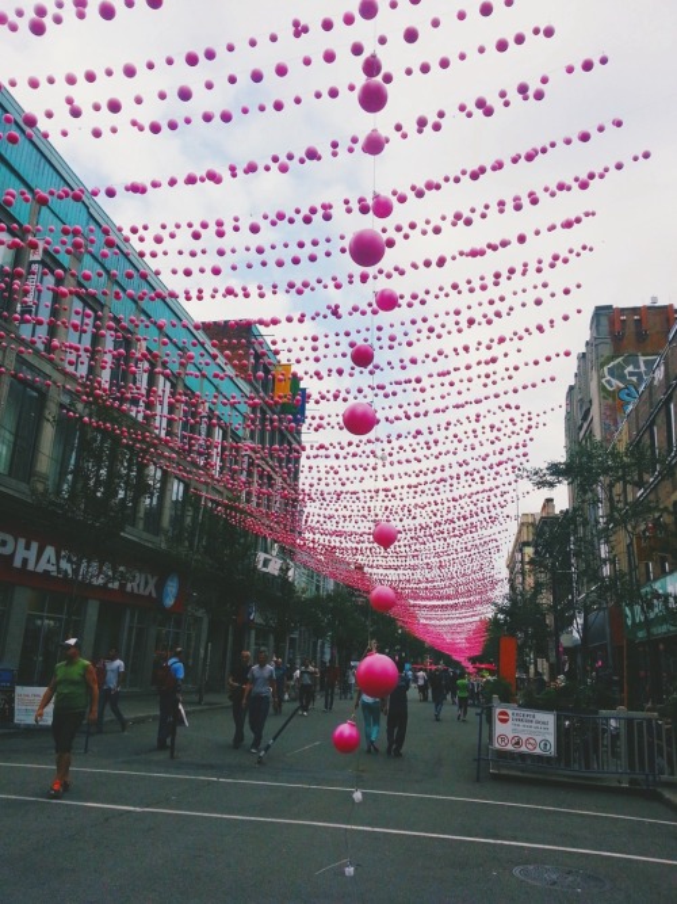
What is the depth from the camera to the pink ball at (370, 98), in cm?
621.1
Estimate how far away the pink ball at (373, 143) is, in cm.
694.5
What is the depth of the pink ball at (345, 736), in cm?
683.2
